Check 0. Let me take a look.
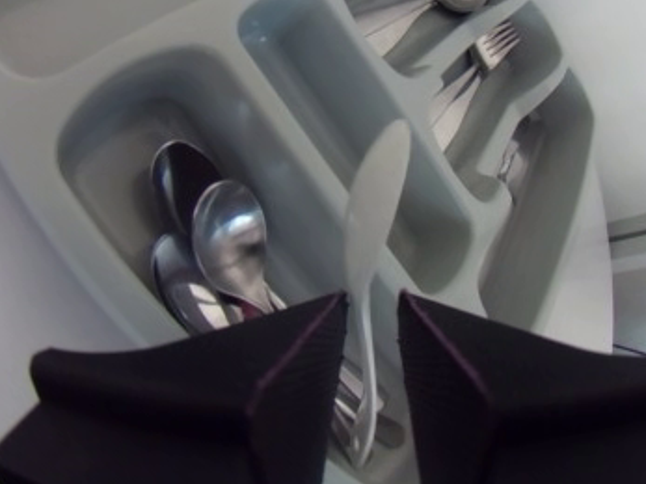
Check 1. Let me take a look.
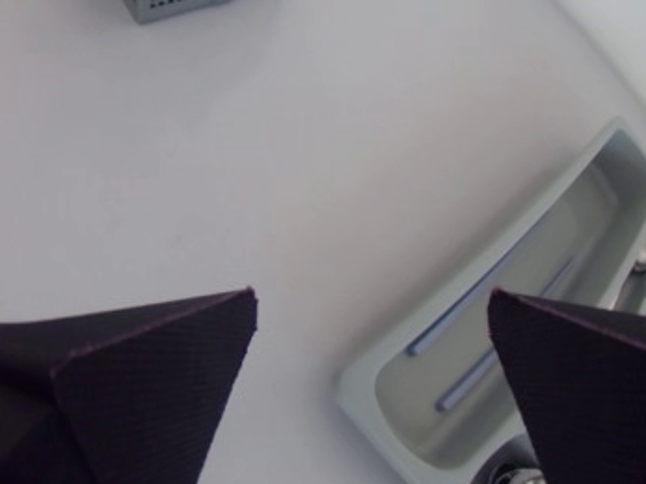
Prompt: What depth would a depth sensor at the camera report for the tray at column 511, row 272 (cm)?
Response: 28.4

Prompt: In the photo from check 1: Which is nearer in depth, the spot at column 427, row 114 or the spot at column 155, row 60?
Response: spot at column 155, row 60

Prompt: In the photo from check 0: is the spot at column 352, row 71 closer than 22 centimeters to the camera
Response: yes

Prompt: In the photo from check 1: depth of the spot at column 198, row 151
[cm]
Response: 24.1

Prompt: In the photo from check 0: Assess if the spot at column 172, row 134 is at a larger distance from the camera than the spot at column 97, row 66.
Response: yes

